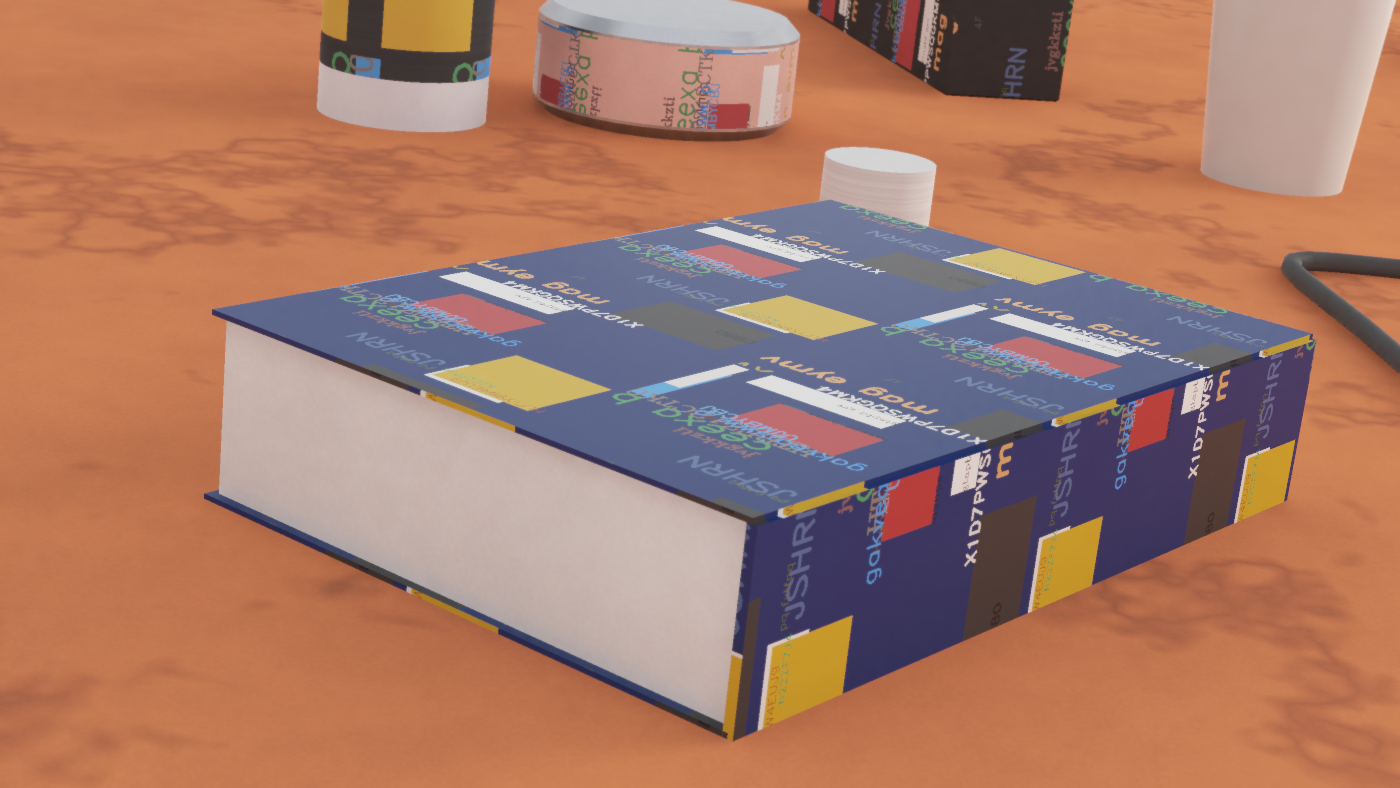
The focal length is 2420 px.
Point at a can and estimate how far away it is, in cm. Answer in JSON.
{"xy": [667, 67], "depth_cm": 74.6}
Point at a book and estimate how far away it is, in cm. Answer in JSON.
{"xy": [753, 444], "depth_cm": 37.1}
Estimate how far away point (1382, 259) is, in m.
0.67
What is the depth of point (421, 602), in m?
0.39
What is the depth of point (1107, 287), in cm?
48.9
